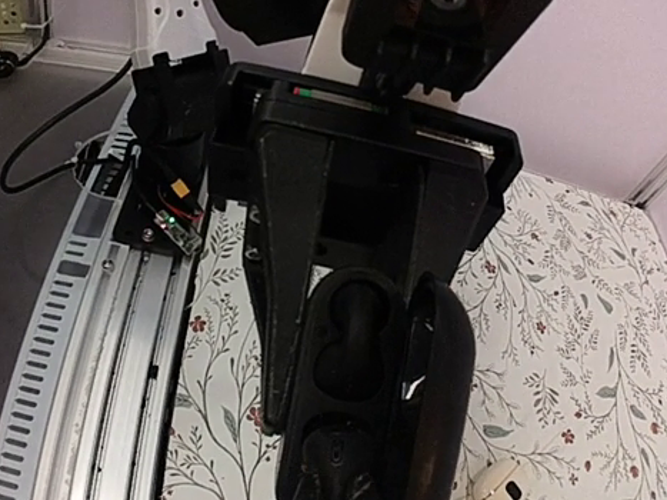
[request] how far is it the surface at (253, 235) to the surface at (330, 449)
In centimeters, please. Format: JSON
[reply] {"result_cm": 8.1}
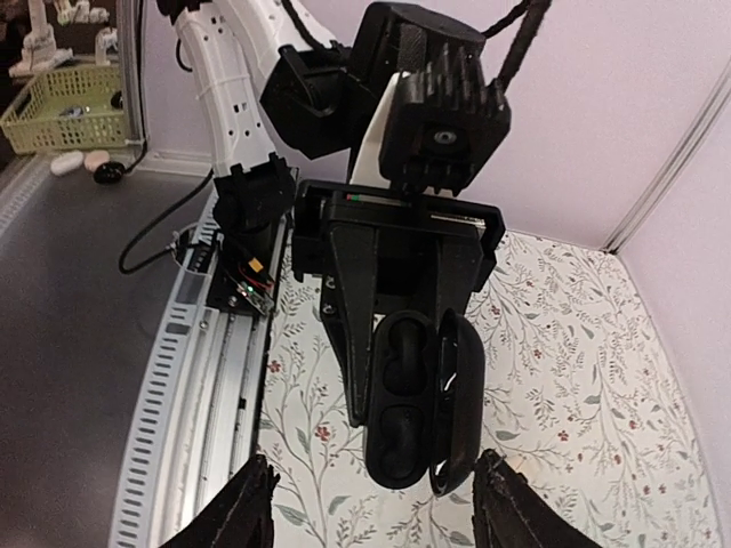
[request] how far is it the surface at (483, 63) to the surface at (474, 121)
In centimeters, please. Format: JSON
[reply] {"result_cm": 53.2}
